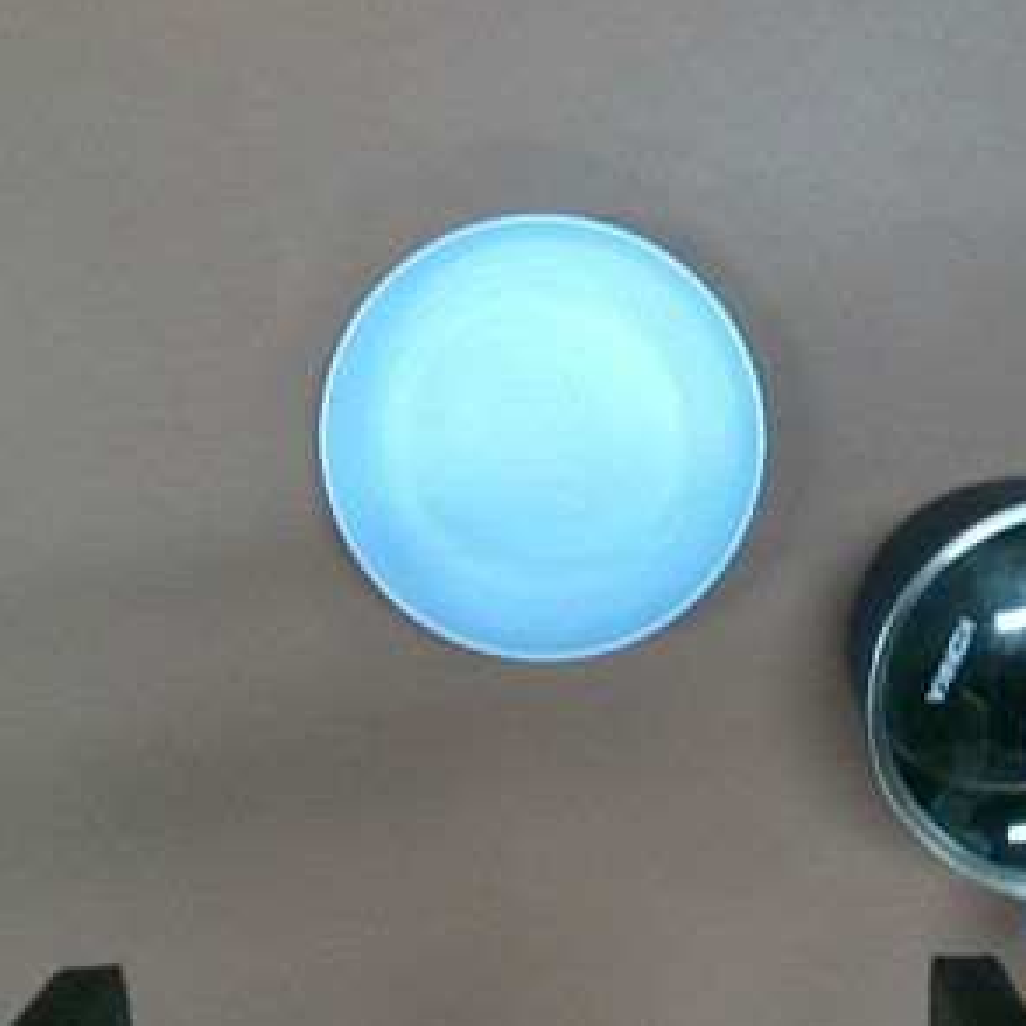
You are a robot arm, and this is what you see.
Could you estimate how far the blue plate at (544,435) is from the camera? 62.3 cm, roughly.
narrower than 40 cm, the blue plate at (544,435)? Yes.
